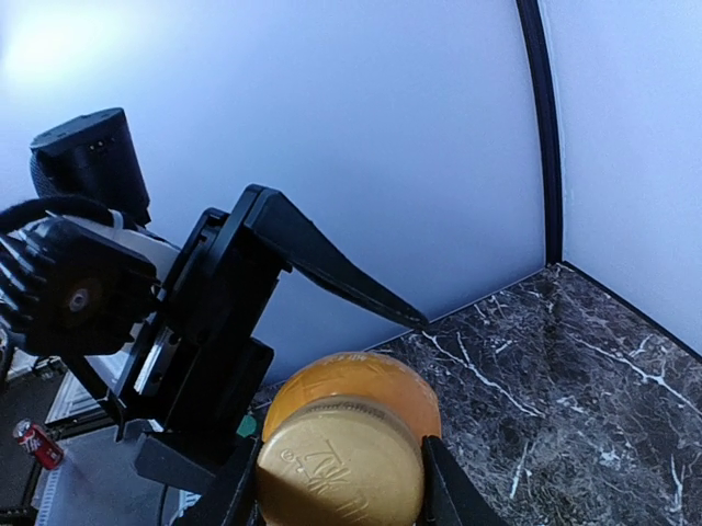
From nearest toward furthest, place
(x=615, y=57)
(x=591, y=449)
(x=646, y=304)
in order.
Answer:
1. (x=591, y=449)
2. (x=615, y=57)
3. (x=646, y=304)

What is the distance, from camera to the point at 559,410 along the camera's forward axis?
0.45 m

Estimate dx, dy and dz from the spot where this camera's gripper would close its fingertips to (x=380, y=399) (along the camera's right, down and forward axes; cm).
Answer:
(1.1, -1.4, 0.8)

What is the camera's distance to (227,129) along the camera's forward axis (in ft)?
1.67

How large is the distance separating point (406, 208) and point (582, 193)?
1.188 ft

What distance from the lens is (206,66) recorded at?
0.46 m

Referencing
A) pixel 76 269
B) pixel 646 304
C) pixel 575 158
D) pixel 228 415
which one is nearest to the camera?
pixel 76 269

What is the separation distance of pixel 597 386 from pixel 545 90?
526mm

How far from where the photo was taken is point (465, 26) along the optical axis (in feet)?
1.72

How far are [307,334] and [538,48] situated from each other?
69.4 centimetres

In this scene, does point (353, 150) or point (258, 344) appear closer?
point (258, 344)

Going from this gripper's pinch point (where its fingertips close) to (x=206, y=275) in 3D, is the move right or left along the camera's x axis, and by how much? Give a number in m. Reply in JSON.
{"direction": "left", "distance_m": 0.053}

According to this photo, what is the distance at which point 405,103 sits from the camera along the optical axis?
560 millimetres

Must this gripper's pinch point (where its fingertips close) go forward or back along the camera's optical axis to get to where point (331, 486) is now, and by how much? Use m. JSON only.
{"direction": "back", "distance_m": 0.022}

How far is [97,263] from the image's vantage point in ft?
0.29

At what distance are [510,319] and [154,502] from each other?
2.289 ft

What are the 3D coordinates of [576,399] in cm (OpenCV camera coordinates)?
(34.2, 19.6, 44.7)

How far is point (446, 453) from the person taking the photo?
8.1cm

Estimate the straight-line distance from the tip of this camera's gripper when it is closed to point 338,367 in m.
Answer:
0.03

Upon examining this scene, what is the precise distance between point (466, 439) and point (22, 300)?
524 mm

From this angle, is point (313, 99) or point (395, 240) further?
point (395, 240)

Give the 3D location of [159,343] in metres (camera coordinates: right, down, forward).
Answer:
(-0.077, 0.034, 0.145)

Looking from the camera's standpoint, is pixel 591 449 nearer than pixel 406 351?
Yes

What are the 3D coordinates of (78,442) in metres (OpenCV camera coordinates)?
(-0.579, 0.394, 0.627)

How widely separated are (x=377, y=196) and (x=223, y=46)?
34.2cm

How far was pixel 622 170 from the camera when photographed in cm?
49.8

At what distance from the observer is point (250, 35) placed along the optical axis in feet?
1.51
